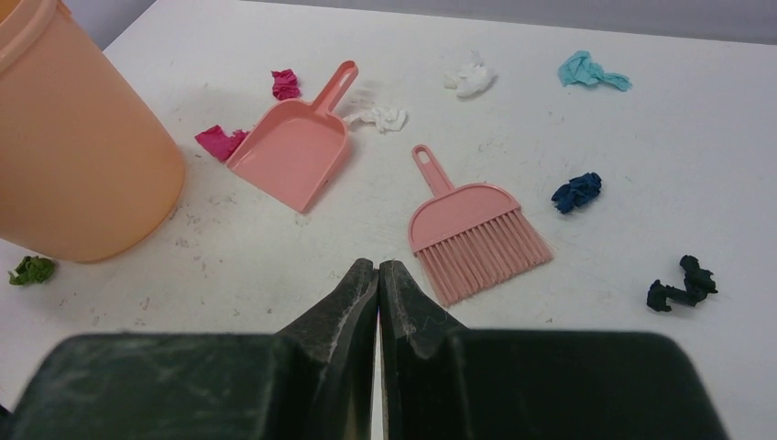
- Tool tip moves 30 cm along its heading. Still short of the brush handle at (435, 178) afterwards? (yes/no)
- no
- Before grasping the pink hand brush, does the gripper need to go left? (yes/no)
- no
- closer to the fingers: the pink dustpan at (292, 153) or the dark blue scrap
- Looks like the dark blue scrap.
- Forward distance along the approach axis, fingertips to the pink hand brush? In centimeters, please.
- I'd say 15.8 cm.
- For the next grasp on the brush handle at (435, 178), shift left or shift right?
- Right, I think.
